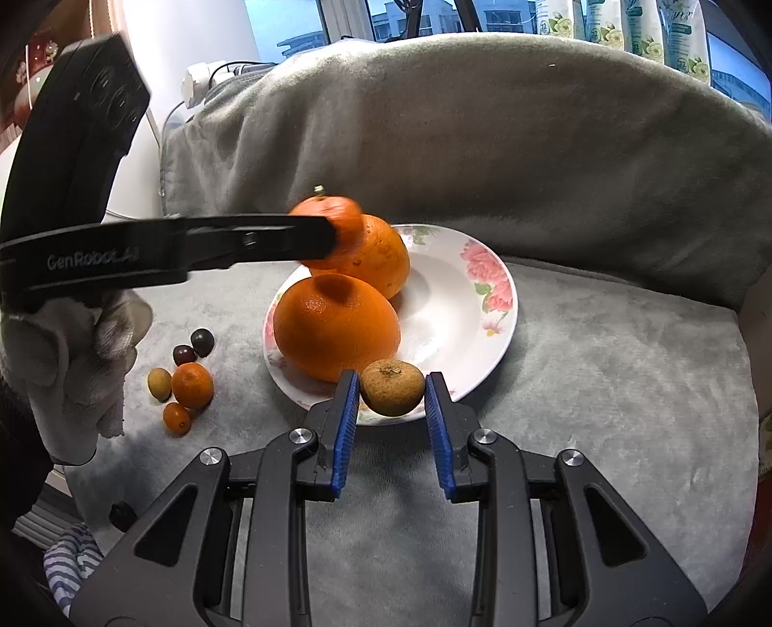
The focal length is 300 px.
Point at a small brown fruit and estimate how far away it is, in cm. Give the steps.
Pixel: (390, 384)
Endpoints: (392, 359), (392, 416)
Apparent size = 416 - 359 = 57 px
Actual size ~ 2.4 cm
Distance from the camera = focal length * actual size / apparent size = 300 * 2.4 / 57 = 12.6 cm
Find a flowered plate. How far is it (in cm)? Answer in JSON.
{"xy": [457, 303], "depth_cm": 21.3}
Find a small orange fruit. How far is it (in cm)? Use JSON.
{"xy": [344, 212], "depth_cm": 12.9}
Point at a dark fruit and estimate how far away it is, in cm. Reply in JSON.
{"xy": [202, 338], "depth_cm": 23.4}
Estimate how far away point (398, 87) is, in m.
0.18
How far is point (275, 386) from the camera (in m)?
0.20
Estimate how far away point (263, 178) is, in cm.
30.4
